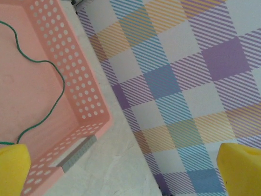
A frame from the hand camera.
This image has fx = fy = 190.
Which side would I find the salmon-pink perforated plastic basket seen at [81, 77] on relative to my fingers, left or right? Easy: left.
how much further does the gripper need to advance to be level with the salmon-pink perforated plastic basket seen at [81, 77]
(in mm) Estimated 260 millimeters.
